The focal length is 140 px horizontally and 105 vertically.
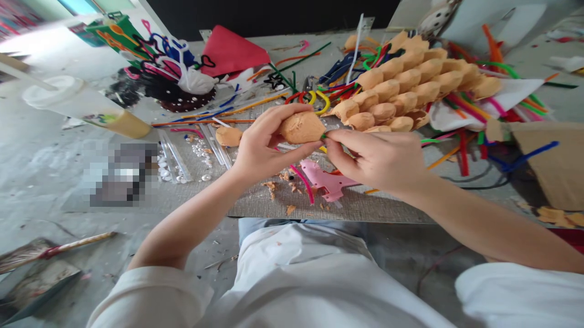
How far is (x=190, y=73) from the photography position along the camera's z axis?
1.108ft

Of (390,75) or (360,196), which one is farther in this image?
(390,75)

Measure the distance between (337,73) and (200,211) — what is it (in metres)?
0.523

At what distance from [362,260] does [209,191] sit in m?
0.353

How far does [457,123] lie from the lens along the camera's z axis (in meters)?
0.272

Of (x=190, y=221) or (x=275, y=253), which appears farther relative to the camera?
(x=275, y=253)

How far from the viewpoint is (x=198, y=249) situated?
1.023 m

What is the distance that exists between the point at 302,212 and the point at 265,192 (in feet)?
0.264

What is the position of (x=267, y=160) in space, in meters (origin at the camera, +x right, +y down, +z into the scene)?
(-0.021, -0.007, 0.166)

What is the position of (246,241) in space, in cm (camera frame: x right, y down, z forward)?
(-12.5, 32.3, 45.9)

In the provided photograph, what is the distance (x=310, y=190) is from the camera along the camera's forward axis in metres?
0.241

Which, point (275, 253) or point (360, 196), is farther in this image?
point (275, 253)

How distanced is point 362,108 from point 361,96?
31mm

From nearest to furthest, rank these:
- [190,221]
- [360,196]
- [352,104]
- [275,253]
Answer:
[190,221] < [360,196] < [352,104] < [275,253]

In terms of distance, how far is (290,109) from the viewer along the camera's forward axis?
0.490ft

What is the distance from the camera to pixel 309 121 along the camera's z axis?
0.149 m

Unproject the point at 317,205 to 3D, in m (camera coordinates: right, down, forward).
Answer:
(0.054, 0.092, 0.247)

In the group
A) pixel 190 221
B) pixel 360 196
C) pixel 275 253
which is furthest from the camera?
pixel 275 253

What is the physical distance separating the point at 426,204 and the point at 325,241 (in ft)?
0.994

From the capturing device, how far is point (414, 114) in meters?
0.303

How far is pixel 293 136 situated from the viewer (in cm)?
15.6

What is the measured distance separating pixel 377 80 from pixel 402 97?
0.266ft

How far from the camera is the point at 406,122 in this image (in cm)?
26.2
